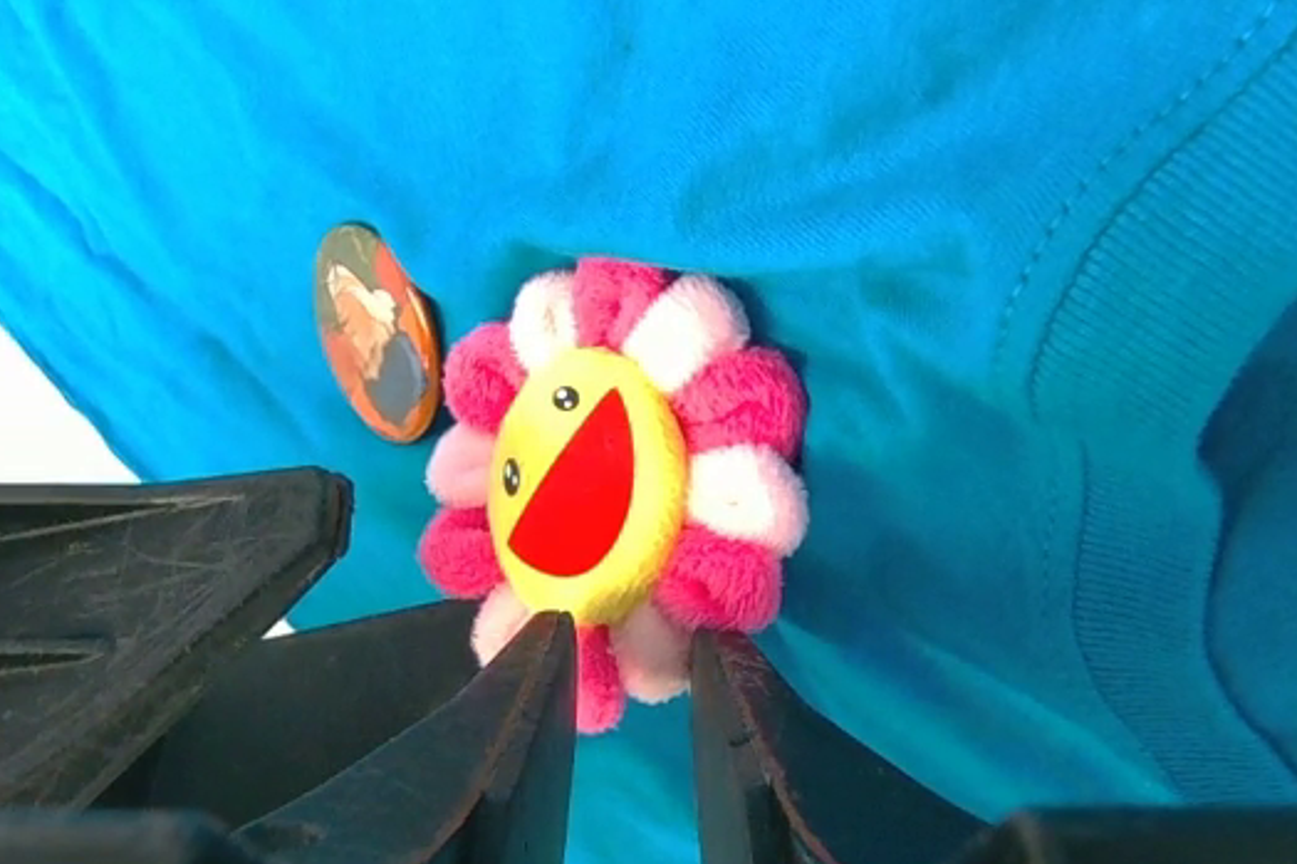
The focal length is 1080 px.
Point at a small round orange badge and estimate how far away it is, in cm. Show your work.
Location: (377, 337)
Endpoints: (348, 226), (407, 441)
Apparent size = sqrt((407 - 348)^2 + (441 - 226)^2) = 223 px
Real size ≈ 4.3 cm
Depth = focal length * real size / apparent size = 1080 * 4.3 / 223 = 20.8 cm
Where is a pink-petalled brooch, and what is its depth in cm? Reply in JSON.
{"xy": [610, 479], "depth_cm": 14.9}
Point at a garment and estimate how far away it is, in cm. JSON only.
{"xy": [1194, 209], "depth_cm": 10.0}
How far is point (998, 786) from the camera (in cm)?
15.0
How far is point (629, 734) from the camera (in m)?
0.217
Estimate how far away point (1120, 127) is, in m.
0.102
